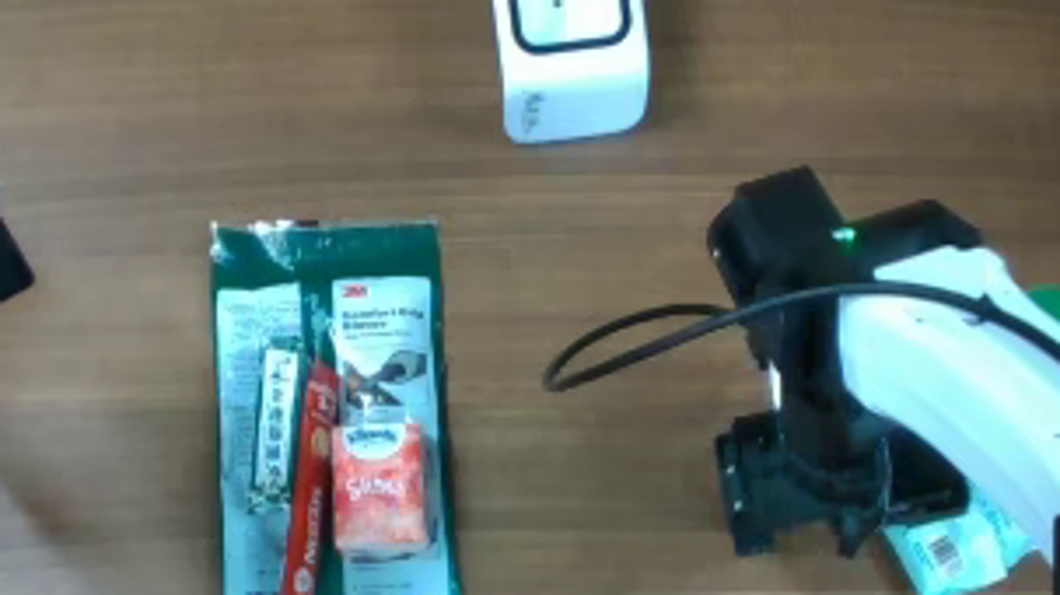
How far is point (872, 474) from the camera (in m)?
0.782
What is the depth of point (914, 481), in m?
0.808
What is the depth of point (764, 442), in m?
0.833
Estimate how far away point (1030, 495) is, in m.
0.545
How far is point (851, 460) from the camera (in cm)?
77.1
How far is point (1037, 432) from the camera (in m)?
0.533
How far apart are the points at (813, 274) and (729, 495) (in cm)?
21.1
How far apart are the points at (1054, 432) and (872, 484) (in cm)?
26.5
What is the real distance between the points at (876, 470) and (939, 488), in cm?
4.6
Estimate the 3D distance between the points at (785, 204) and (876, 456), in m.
0.128
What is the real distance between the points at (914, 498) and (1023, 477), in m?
0.259
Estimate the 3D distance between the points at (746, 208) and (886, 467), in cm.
14.6
